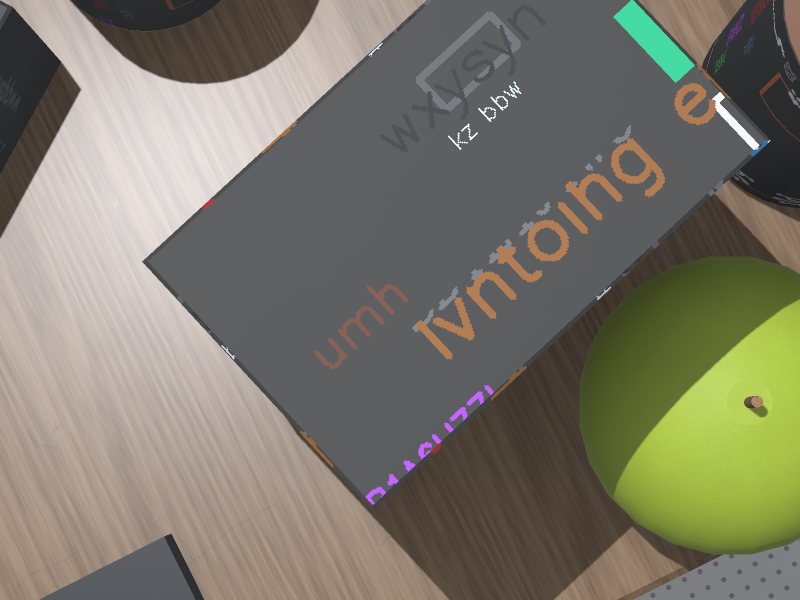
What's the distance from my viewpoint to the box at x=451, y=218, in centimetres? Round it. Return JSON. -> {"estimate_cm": 39}
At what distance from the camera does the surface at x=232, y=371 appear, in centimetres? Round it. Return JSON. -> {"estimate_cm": 55}
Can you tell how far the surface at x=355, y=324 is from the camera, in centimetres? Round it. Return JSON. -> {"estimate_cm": 39}
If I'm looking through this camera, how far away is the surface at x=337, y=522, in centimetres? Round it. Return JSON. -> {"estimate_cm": 54}
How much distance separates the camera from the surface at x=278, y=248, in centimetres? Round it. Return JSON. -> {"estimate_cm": 39}
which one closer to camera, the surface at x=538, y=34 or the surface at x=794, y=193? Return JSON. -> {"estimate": "surface at x=538, y=34"}
